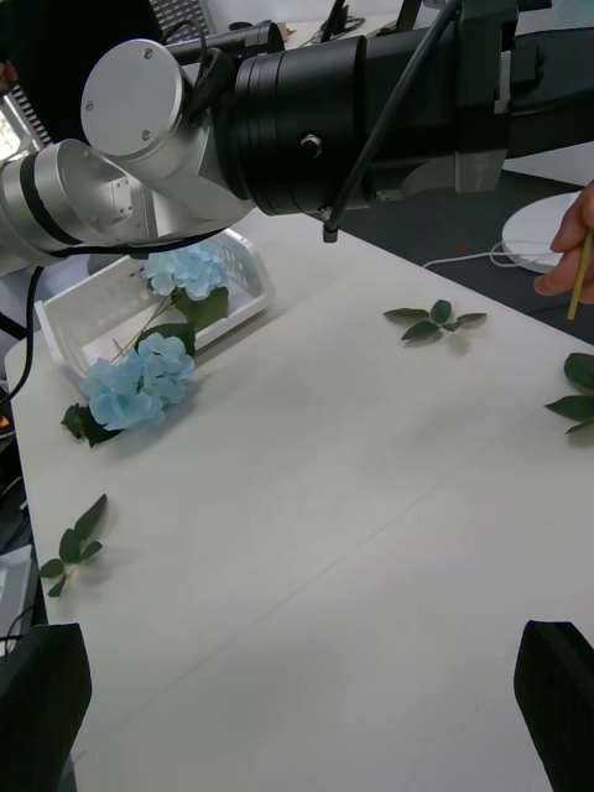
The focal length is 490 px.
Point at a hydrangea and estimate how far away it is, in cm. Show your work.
Position in the image: (197, 270)
Edge pixels: (151, 282), (223, 267)
Apparent span = √((223 - 151)² + (282 - 267)²) = 74 px
Physical span ≈ 12.2 cm
Depth = focal length × physical span / apparent span = 490 × 12.2 / 74 = 80.8 cm
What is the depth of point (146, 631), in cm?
51.8
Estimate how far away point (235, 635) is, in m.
0.487
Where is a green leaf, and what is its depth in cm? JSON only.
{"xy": [55, 567], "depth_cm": 60.9}
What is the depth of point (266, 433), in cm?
66.5
